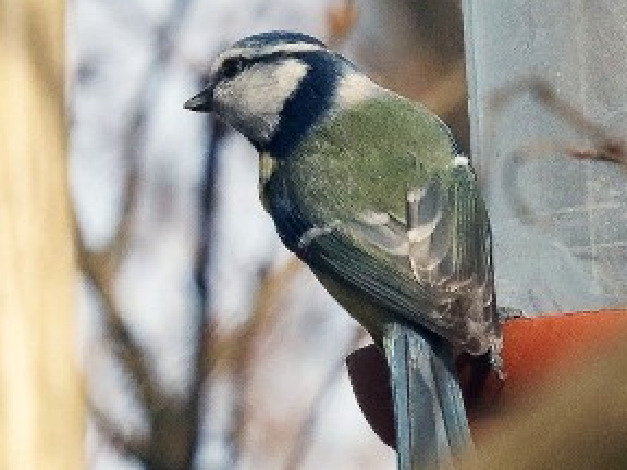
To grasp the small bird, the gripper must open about 44 millimeters.
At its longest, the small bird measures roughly 108 millimeters.
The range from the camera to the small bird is 887 millimeters.
